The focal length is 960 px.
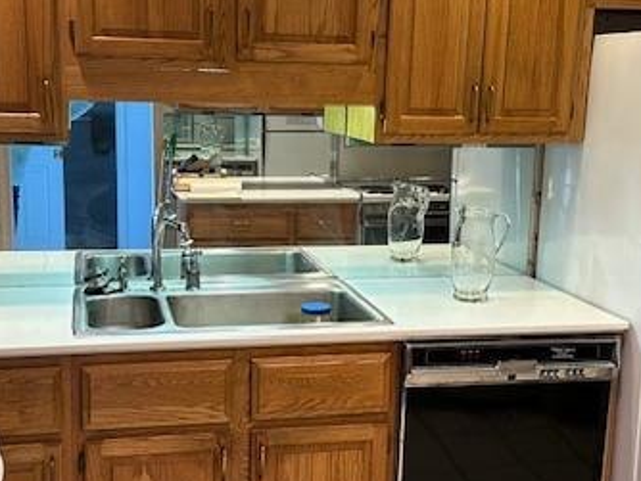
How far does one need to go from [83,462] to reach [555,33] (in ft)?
5.67

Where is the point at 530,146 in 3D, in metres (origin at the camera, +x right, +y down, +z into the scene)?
(0.67, -0.30, 3.09)

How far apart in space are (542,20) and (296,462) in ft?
4.58

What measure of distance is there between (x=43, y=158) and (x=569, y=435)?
172 cm

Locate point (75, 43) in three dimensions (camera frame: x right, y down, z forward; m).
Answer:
(-0.62, -0.50, 2.42)

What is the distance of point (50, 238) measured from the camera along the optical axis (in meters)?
2.96

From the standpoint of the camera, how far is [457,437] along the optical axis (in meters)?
2.57

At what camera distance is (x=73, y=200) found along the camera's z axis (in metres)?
2.92

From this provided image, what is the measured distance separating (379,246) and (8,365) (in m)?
1.44

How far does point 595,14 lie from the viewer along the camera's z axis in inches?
112

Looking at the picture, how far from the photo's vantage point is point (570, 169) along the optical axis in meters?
2.92

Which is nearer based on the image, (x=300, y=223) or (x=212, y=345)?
(x=212, y=345)

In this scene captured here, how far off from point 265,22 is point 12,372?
3.60 feet

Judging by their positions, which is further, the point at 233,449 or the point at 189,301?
the point at 189,301

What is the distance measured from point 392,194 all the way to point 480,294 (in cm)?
56

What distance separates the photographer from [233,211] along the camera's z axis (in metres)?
3.10

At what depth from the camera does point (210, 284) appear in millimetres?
3015

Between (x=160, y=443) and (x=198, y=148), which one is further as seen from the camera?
(x=198, y=148)

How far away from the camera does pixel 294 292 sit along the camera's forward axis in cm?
292

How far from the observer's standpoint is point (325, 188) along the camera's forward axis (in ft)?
10.4

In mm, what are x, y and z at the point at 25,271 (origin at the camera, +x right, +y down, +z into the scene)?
(-893, 93, 2884)
